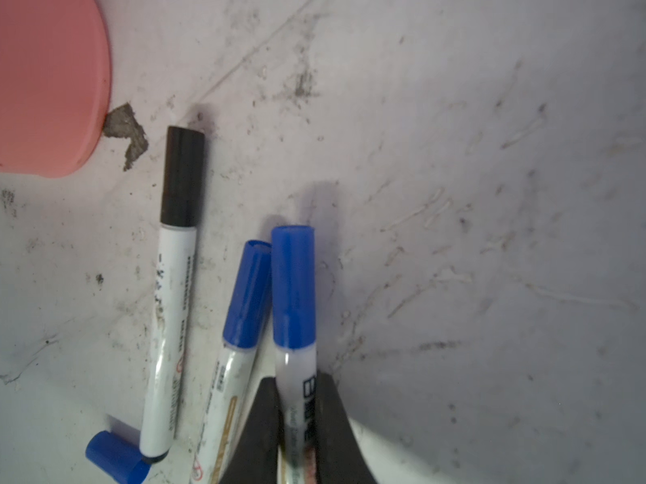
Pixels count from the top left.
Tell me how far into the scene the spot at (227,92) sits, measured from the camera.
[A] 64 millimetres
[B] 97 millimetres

[B]

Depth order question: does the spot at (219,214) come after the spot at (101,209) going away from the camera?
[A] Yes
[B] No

[B]

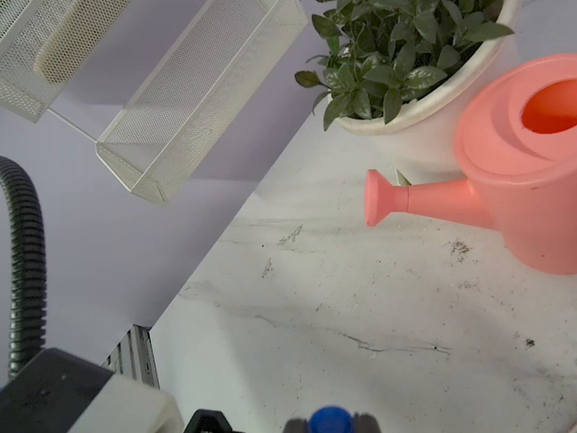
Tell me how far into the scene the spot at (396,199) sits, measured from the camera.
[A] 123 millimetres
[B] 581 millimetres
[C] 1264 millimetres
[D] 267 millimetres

[D]

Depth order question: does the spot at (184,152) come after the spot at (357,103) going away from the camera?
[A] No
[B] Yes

[B]

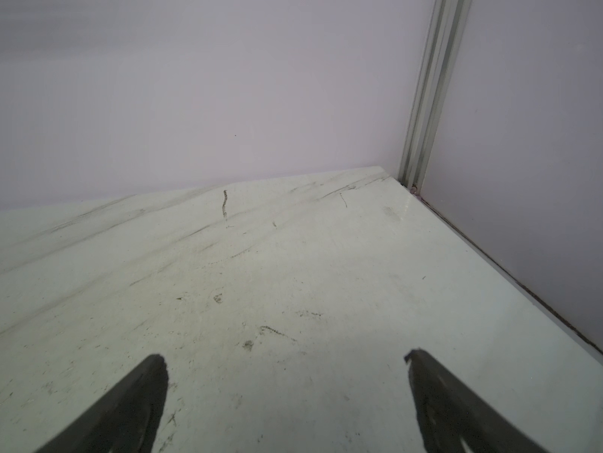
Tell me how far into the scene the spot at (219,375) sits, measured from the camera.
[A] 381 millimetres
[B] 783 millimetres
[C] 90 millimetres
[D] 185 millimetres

[D]

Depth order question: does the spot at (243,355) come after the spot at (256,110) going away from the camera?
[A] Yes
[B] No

[B]

